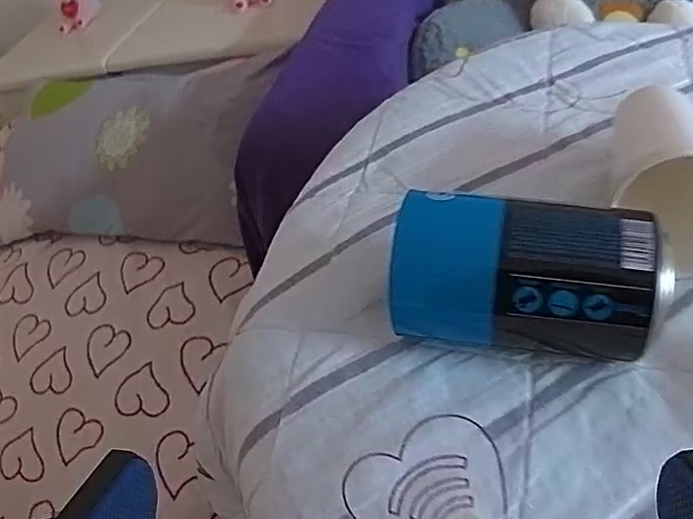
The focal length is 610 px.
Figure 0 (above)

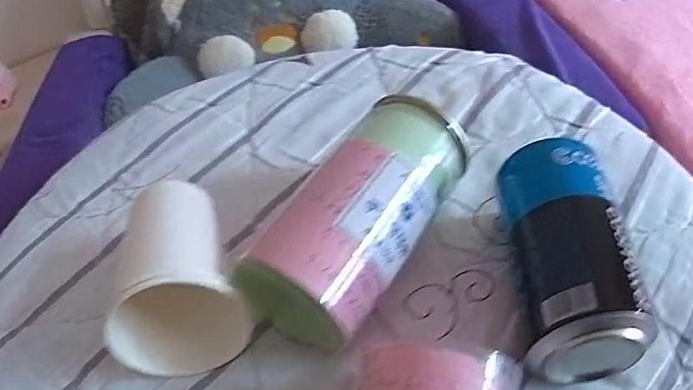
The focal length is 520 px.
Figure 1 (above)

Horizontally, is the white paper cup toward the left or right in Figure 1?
Left
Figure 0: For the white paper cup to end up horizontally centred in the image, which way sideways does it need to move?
Left
